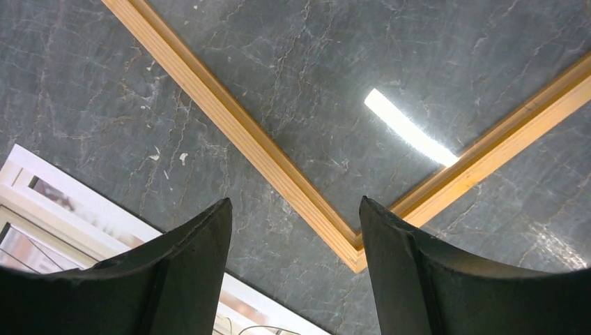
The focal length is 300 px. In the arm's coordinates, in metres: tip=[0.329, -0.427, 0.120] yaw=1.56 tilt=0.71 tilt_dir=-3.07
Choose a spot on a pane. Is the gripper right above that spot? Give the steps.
Pane: at (300, 55)
Going straight down, the gripper lands at: (306, 169)
Offset right in the picture ≈ -0.005 m
Offset up in the picture ≈ 0.090 m
Picture right, in the arm's axes = (cos(yaw), sin(yaw)) = (cos(1.56), sin(1.56)) = (0.011, 1.000)
Picture up, in the arm's axes = (-sin(yaw), cos(yaw)) = (-1.000, 0.011)
Move = offset right × picture right + offset up × picture up = -0.005 × (0.011, 1.000) + 0.090 × (-1.000, 0.011) = (-0.090, -0.004) m
Goal = tip + move = (0.329, -0.427) + (-0.090, -0.004) = (0.239, -0.431) m
Length of the move = √((-0.090)² + (-0.004)²) = 0.090 m
Lined up (within 0.02 m)? 0.090 ≥ 0.02, so no
